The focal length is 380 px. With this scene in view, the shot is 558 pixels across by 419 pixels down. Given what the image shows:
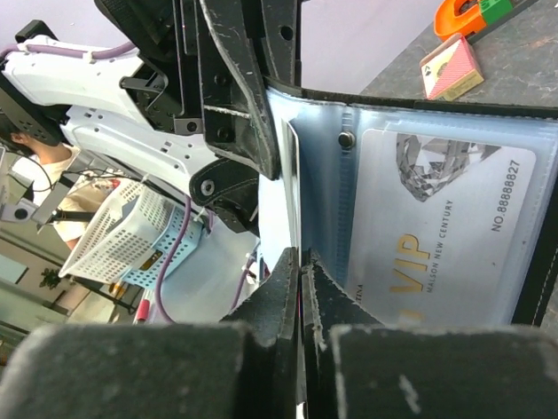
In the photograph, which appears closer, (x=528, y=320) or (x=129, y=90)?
(x=528, y=320)

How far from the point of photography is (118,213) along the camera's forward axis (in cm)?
105.4

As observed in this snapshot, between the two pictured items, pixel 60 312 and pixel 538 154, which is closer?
pixel 538 154

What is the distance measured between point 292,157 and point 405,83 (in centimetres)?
49.0

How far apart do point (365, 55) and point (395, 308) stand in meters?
0.655

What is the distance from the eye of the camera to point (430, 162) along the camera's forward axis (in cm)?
12.9

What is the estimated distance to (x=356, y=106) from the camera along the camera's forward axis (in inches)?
5.27

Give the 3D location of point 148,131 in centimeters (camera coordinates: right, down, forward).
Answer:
(-16.2, -9.7, 49.2)

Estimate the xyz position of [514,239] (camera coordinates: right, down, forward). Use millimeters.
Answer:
(81, 10, 125)

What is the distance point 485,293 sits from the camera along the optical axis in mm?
137

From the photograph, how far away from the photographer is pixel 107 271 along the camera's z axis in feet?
2.888

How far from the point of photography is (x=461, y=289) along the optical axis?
0.459 ft

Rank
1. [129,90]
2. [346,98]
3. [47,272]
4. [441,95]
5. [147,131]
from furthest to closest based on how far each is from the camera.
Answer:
1. [47,272]
2. [147,131]
3. [441,95]
4. [129,90]
5. [346,98]

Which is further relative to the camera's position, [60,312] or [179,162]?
[60,312]

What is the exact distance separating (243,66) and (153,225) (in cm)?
70.1

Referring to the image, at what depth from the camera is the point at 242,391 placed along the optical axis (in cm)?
3.6

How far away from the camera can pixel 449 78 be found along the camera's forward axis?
0.449 m

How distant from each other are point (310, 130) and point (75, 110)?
43.5 cm

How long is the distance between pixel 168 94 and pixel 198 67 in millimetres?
117

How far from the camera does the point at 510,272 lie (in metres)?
0.130

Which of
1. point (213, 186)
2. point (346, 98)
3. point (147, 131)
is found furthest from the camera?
point (147, 131)

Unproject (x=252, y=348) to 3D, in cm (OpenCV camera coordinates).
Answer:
(-0.3, 1.4, 4.0)

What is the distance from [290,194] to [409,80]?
19.24 inches
